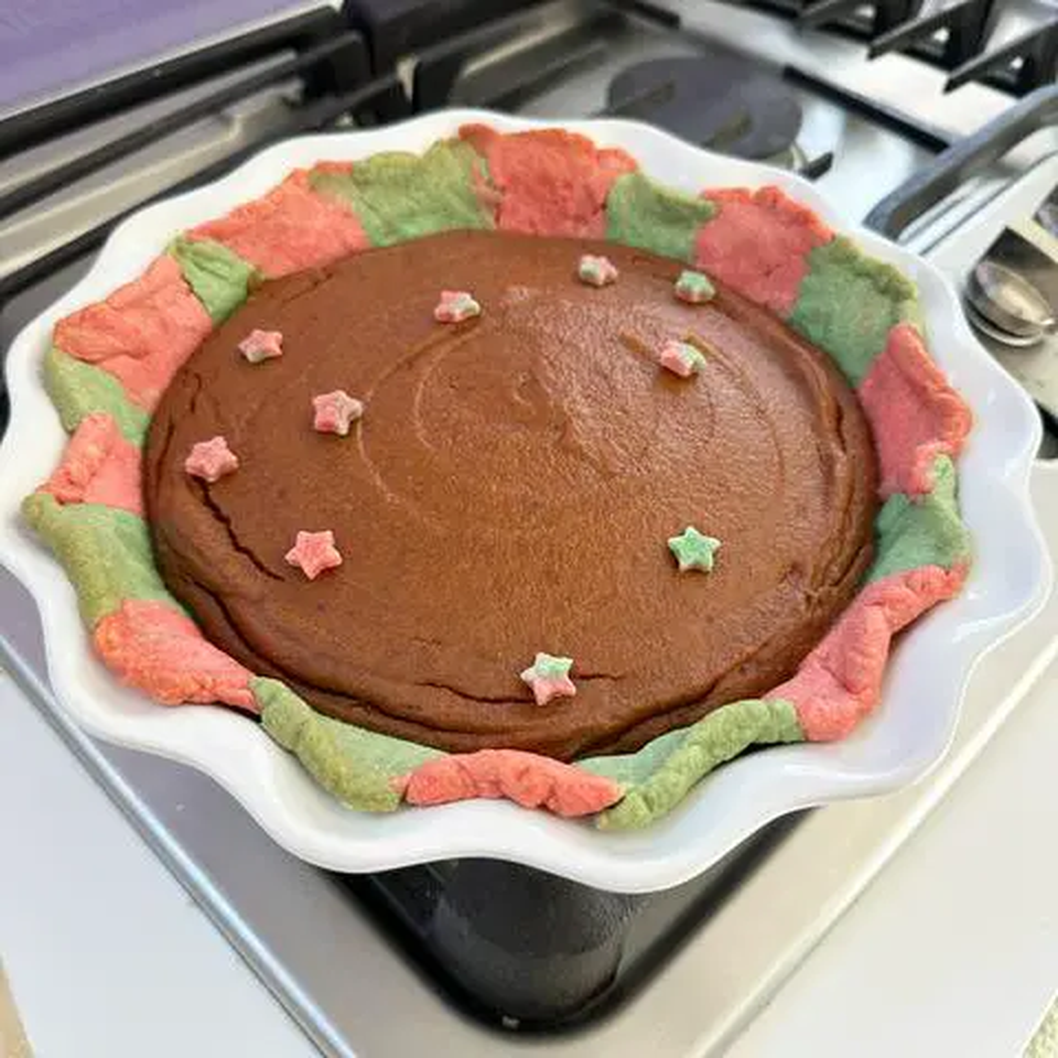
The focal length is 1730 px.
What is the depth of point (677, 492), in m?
0.550
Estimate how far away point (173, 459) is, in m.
0.566
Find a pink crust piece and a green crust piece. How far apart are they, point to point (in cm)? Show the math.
Pink crust piece: pixel (510, 783), depth ≈ 44.5 cm
Green crust piece: pixel (688, 759), depth ≈ 45.4 cm
Offset across the image ≈ 4.7 cm
Depth offset = 45.4 - 44.5 = 0.9 cm
Total distance = √(offset across the image² + depth offset²) = √(4.7² + 0.9²) = 4.8 cm
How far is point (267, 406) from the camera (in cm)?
58.1
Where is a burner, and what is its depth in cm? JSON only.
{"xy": [710, 104], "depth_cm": 77.4}
